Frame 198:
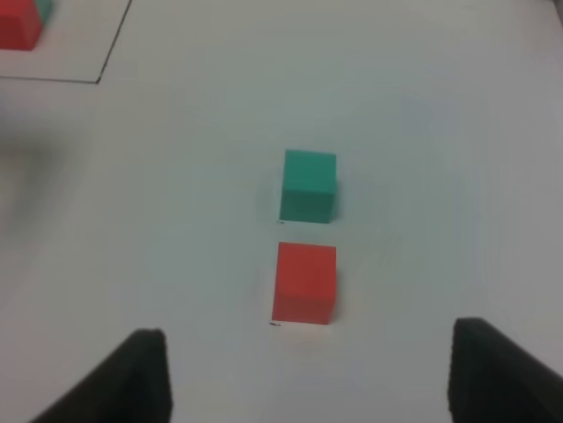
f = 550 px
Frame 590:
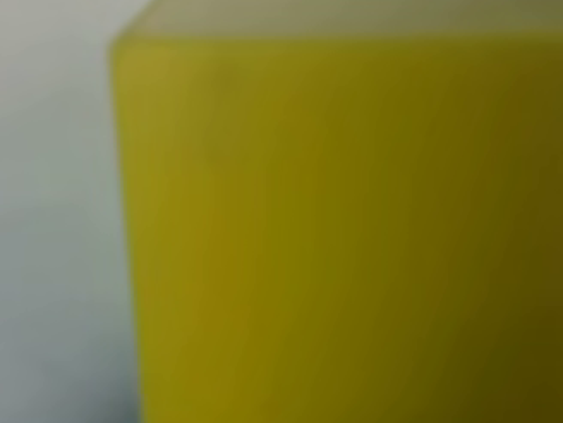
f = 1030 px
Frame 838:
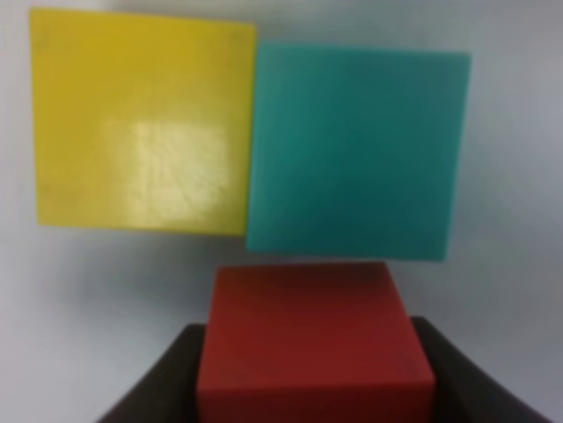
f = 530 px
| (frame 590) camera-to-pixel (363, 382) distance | 0.091 m |
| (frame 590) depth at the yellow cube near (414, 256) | 0.087 m |
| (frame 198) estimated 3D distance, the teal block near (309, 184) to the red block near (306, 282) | 0.084 m |
